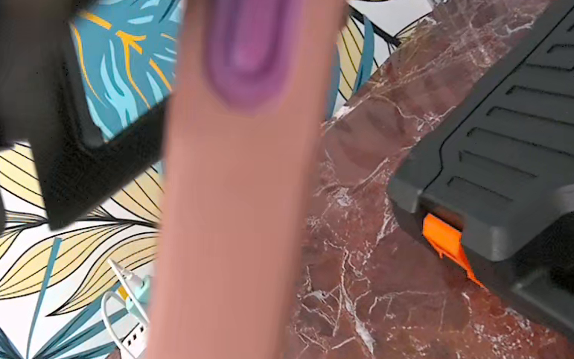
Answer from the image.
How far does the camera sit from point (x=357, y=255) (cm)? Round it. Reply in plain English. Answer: About 47 cm from the camera.
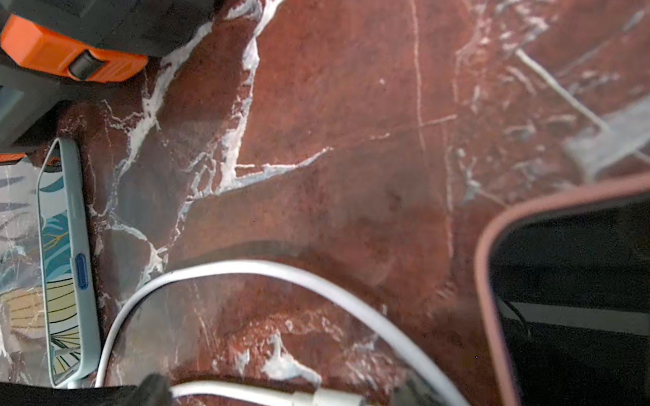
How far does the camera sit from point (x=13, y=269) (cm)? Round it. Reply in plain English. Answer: About 37 cm from the camera.
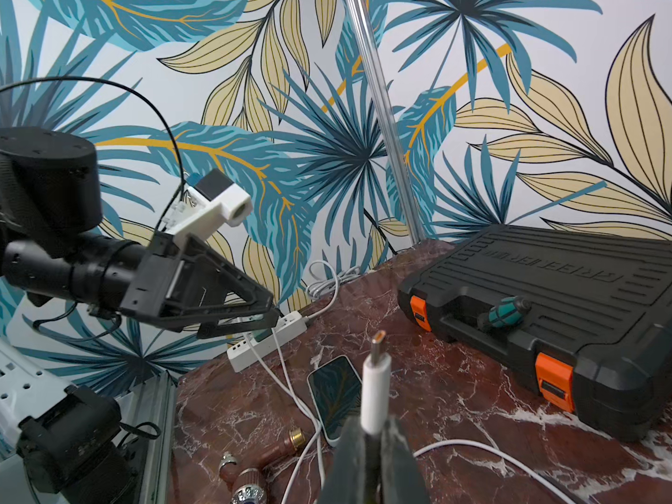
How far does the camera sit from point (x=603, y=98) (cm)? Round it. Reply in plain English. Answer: About 42 cm from the camera.
